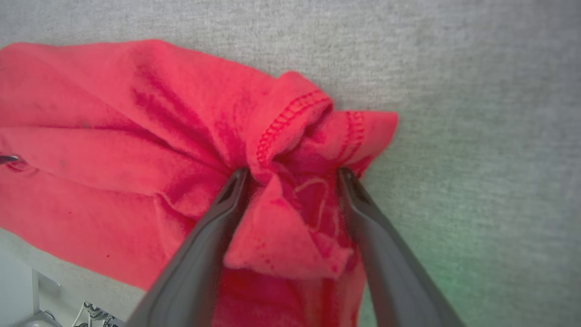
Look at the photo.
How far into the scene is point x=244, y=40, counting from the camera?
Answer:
97 mm
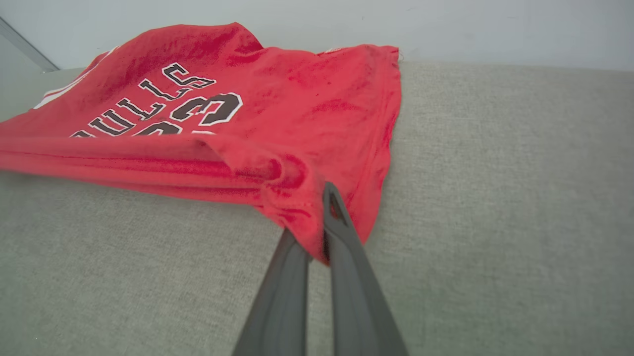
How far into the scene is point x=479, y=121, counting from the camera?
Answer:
188 mm
